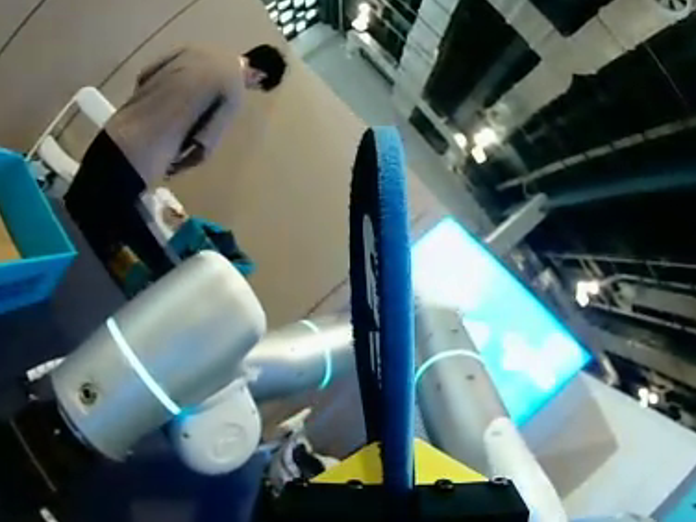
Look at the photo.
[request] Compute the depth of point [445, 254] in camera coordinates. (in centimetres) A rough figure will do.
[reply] 192 cm
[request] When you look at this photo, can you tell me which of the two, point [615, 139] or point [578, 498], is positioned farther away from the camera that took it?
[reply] point [615, 139]
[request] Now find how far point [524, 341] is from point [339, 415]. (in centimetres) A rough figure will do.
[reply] 112 cm
